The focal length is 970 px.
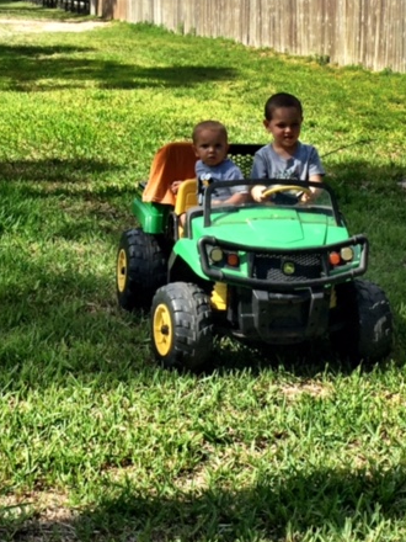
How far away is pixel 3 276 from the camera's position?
16.8 feet

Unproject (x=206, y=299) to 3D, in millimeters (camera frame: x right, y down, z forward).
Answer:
(13, 117, 3921)

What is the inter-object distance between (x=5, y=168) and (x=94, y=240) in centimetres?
237

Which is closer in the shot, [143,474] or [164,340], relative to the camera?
[143,474]

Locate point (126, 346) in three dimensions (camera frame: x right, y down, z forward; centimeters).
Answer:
(-33, 33, 424)

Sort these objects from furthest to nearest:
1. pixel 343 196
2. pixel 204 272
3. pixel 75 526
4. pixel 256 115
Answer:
pixel 256 115 > pixel 343 196 > pixel 204 272 > pixel 75 526

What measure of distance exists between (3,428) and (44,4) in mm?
51480

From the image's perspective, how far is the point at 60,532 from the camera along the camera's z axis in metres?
2.83

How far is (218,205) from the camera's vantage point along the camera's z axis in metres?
4.11

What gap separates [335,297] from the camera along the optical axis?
13.4 feet

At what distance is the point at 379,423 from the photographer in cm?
352

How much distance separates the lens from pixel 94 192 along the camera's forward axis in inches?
282

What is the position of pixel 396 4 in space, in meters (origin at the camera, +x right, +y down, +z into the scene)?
(3.30, -4.54, 16.26)

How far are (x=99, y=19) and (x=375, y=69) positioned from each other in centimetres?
2265

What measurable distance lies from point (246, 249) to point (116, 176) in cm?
418

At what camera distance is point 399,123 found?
10.9 metres

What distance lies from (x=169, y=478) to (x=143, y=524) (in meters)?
0.27

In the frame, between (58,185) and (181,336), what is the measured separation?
382 centimetres

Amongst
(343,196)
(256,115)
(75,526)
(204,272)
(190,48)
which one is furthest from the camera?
(190,48)

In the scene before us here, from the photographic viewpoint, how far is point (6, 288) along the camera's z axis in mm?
4934

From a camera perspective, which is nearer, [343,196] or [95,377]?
[95,377]

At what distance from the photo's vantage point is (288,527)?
2.82 m

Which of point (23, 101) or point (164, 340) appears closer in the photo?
point (164, 340)
